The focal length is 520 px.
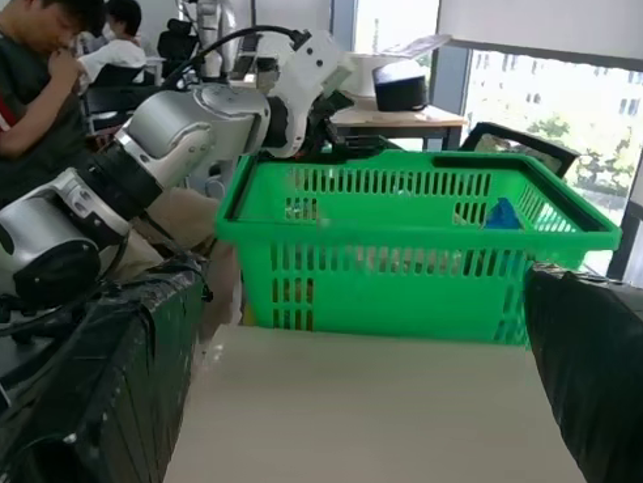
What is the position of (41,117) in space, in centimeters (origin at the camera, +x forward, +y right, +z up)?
(110.2, -61.2, 27.1)

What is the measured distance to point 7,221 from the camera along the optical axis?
355 mm

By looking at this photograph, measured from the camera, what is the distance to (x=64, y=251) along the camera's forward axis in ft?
1.19

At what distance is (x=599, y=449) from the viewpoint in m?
0.08

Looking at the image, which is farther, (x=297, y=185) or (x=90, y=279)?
(x=297, y=185)

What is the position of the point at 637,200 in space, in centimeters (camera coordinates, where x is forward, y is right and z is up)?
(104.9, 64.0, 8.2)

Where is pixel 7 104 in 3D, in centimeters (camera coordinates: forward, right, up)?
(107.0, -66.9, 29.3)

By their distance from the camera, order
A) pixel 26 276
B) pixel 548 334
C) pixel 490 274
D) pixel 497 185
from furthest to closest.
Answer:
1. pixel 497 185
2. pixel 490 274
3. pixel 26 276
4. pixel 548 334

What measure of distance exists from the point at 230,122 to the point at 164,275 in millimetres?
343

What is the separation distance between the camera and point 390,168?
73.6cm

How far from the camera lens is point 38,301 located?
1.213ft

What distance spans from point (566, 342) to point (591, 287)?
0.01m

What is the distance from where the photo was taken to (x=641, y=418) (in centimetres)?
6.7

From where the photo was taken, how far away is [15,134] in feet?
3.53

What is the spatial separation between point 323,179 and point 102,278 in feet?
1.31

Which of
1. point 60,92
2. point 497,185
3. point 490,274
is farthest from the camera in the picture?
point 60,92

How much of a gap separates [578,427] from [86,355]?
74 mm

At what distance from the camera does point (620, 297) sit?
7.6 centimetres

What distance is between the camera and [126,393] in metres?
0.06

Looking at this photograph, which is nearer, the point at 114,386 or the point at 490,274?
the point at 114,386

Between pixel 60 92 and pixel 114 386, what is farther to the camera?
pixel 60 92

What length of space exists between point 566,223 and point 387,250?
21.8cm

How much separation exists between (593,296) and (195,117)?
35.5 centimetres
